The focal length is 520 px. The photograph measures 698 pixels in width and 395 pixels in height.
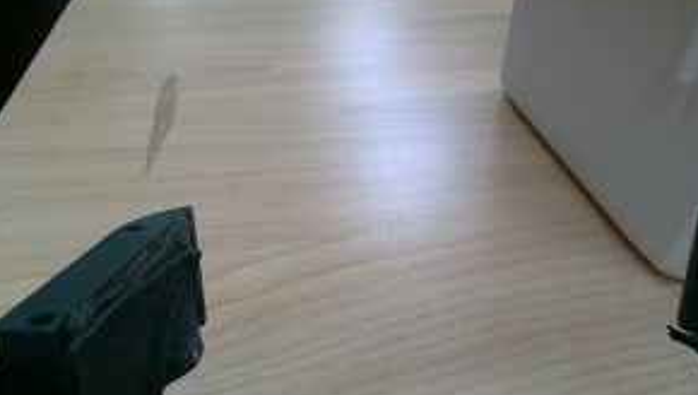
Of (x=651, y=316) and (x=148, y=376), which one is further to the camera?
(x=651, y=316)

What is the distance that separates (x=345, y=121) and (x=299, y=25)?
12.5 cm

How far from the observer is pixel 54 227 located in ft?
0.65

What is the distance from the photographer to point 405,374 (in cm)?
15.0

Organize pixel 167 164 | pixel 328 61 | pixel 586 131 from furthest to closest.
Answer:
pixel 328 61, pixel 167 164, pixel 586 131

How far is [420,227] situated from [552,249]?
0.05 m

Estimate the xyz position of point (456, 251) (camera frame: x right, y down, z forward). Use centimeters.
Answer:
(4.0, 2.0, 19.0)

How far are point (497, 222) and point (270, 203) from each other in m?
0.09

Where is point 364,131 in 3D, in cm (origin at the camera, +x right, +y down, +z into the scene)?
(0.8, -3.1, 25.3)

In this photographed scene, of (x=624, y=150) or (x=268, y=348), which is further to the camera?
(x=624, y=150)

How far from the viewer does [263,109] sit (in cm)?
26.6

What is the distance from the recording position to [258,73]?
0.30m

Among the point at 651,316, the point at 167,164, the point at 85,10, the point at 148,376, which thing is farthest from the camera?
the point at 85,10

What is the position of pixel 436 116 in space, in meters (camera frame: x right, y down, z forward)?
(0.045, -0.041, 0.266)

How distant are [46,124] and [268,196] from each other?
0.12 metres

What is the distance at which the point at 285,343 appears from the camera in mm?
158

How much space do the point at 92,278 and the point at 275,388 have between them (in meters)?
0.09

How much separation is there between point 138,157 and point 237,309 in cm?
9.9

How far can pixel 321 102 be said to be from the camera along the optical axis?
27.4 cm

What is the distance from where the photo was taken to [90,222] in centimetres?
19.9

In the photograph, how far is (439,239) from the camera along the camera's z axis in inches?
7.67

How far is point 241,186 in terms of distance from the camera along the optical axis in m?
0.22

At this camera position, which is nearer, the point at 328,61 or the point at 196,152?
the point at 196,152
